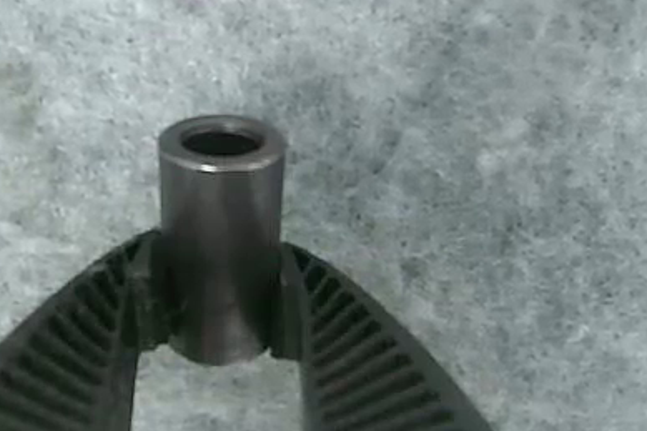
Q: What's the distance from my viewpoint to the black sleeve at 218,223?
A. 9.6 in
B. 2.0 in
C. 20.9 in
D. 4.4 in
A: D
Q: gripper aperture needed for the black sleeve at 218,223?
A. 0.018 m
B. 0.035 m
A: A
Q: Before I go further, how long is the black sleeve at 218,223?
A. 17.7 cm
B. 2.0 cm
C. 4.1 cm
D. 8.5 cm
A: C
